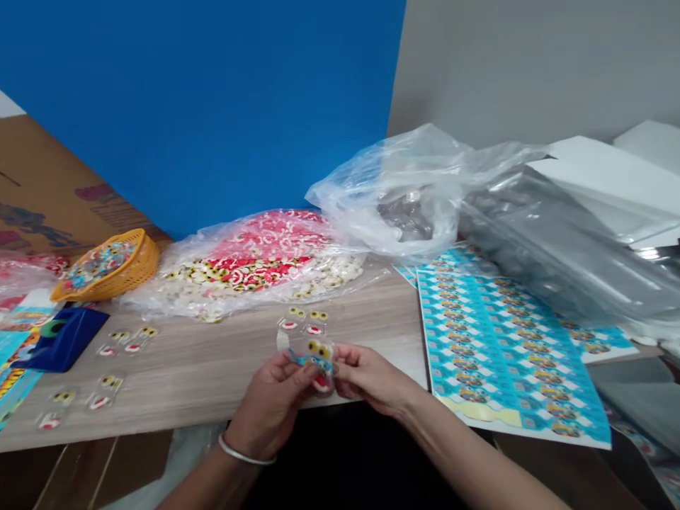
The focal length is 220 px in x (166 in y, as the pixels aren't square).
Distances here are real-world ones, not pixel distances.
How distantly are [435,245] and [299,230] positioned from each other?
313 millimetres

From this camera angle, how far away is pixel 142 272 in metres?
0.460

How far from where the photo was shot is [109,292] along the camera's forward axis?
443mm

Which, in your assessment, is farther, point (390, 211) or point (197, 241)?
point (390, 211)

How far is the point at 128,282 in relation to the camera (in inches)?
17.57

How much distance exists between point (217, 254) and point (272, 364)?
0.410 metres

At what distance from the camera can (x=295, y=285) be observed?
19.59 inches

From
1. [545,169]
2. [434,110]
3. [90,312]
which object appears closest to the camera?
[90,312]

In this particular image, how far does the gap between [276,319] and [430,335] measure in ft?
0.996

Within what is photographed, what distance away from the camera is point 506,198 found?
1.802ft

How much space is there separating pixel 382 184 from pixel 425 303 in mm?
373

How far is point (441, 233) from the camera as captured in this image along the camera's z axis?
55.8 cm

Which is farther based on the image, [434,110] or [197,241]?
[434,110]

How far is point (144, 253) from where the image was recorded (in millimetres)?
469

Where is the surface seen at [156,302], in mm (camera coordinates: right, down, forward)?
(-424, 145, 456)

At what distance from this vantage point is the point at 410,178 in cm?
55.2

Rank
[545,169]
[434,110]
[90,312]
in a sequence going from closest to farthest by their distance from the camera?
[90,312] → [545,169] → [434,110]

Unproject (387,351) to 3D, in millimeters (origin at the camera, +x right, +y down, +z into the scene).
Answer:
(84, 235, 420)

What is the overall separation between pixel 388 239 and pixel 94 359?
70.5 centimetres

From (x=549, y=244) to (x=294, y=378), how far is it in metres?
0.501

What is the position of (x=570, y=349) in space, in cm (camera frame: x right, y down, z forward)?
(38.8, 21.5, 43.5)

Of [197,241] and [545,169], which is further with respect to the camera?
[545,169]

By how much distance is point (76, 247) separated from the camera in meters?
0.593
